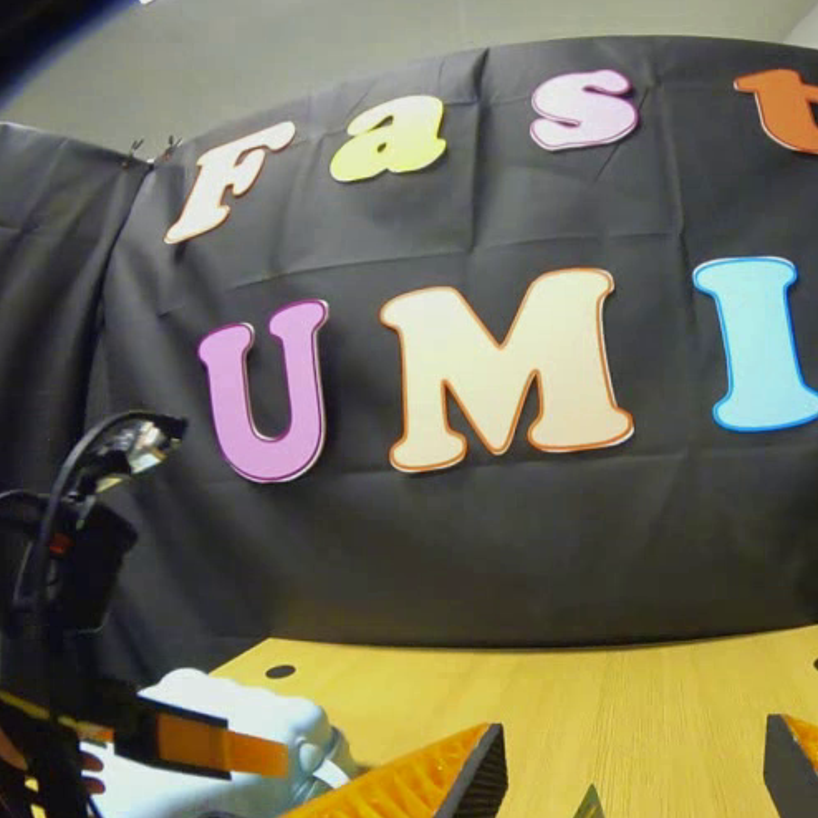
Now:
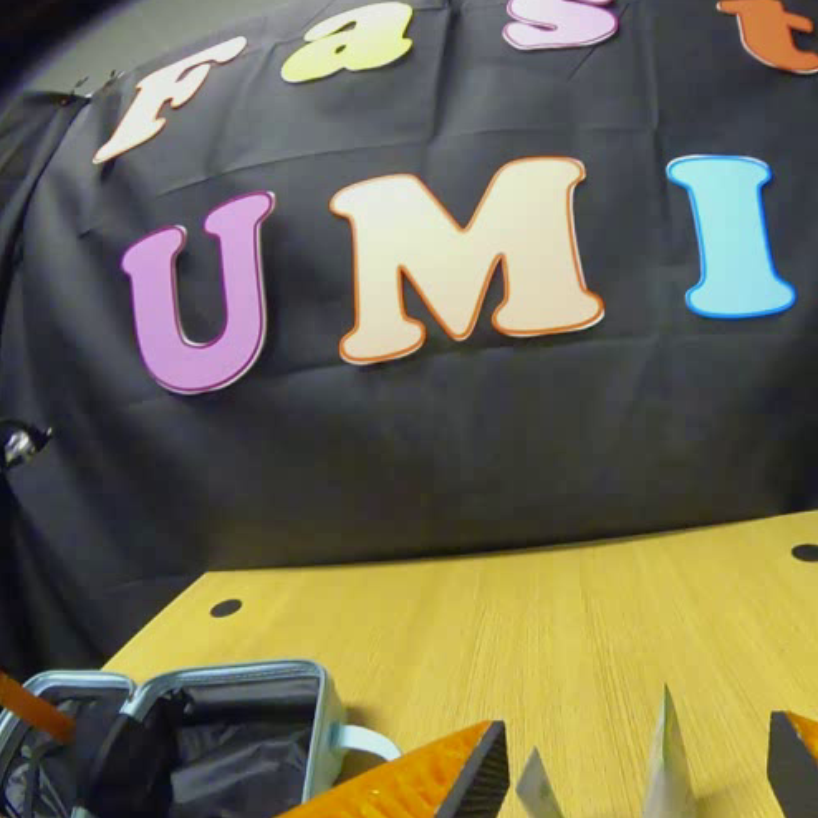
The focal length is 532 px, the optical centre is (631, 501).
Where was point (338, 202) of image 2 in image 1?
[387, 313]
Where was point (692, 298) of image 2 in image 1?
[720, 412]
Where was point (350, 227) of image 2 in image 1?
[398, 339]
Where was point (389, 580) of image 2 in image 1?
[430, 667]
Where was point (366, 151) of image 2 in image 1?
[411, 261]
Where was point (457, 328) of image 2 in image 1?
[496, 442]
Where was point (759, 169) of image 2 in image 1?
[784, 269]
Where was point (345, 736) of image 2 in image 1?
hidden
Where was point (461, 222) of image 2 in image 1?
[498, 338]
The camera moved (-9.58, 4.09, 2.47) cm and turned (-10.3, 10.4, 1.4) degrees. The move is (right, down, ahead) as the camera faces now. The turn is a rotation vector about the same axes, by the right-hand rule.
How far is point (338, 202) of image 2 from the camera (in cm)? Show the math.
Same point in image 1: (387, 313)
Lens distortion: too large to triangulate
Depth ≈ 54.1 cm
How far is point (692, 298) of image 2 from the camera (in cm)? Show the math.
Same point in image 1: (720, 412)
Lens distortion: too large to triangulate
Depth ≈ 70.0 cm
